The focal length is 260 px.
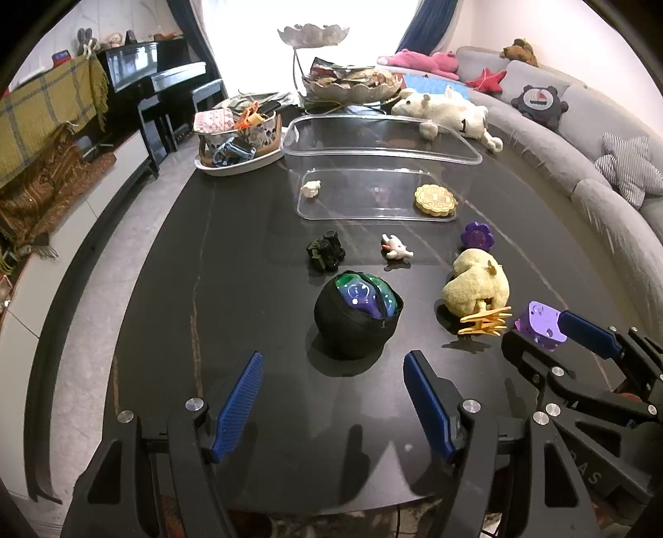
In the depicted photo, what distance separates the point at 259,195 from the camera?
0.351 m

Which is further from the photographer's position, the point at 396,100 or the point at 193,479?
the point at 396,100

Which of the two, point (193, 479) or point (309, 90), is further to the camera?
point (309, 90)

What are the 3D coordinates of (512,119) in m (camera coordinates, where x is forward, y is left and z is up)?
(0.780, -0.856, 0.800)

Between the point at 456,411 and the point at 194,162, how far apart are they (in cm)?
54.1

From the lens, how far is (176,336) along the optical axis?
21.7 centimetres

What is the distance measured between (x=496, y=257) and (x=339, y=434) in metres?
0.263

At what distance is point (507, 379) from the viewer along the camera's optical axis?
0.590ft

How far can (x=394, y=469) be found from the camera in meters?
0.148

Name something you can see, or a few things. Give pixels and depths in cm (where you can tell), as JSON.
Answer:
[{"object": "piano", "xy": [153, 82]}, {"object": "grey sofa", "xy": [580, 136]}, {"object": "tiered dish", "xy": [348, 82], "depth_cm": 47.8}, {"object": "purple flower", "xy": [478, 236], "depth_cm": 25.2}, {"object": "white plush", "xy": [447, 111], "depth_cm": 47.4}, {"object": "yellow mooncake", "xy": [436, 200], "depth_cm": 28.0}]

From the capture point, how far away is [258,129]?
1.242 feet

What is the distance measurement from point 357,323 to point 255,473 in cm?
13.8

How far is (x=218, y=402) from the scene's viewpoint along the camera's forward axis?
2.81 inches

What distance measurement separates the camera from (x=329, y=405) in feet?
0.594

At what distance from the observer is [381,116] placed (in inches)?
12.25

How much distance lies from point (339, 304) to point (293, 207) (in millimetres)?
206

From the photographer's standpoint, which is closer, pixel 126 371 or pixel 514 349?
pixel 514 349

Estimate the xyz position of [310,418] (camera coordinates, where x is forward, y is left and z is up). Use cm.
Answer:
(17.5, 1.6, -9.9)
